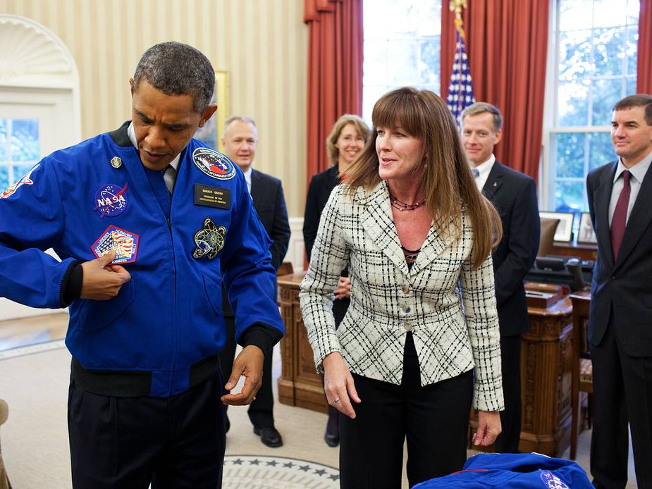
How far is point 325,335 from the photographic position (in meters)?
1.75

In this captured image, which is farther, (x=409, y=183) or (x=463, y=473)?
(x=409, y=183)

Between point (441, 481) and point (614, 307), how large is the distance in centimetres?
187

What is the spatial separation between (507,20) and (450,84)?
31.8 inches

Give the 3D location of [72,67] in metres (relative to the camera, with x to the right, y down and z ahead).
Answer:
(-2.53, -1.77, 6.59)

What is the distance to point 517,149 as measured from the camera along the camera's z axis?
6492mm

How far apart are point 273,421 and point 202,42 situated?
184 inches

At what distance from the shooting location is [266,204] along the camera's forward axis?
3.59 meters

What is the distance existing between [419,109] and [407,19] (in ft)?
19.7

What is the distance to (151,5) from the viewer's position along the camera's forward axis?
690 centimetres

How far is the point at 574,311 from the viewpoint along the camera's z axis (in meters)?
3.25

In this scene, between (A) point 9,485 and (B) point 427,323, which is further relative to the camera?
(A) point 9,485

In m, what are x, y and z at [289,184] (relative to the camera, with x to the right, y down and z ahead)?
(-0.42, -0.68, 7.52)

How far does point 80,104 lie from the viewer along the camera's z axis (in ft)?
21.9

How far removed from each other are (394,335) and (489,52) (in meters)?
5.42

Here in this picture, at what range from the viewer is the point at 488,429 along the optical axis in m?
1.81

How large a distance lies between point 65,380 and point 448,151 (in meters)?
3.97

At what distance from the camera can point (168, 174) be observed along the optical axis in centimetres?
153

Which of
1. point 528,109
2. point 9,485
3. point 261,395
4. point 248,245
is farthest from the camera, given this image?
point 528,109

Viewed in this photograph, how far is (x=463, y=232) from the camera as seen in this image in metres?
1.76

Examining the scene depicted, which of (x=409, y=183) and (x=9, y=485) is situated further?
(x=9, y=485)

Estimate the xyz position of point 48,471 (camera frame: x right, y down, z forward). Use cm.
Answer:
(-139, 114, 330)

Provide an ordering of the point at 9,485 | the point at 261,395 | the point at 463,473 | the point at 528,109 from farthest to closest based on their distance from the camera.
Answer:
the point at 528,109
the point at 261,395
the point at 9,485
the point at 463,473
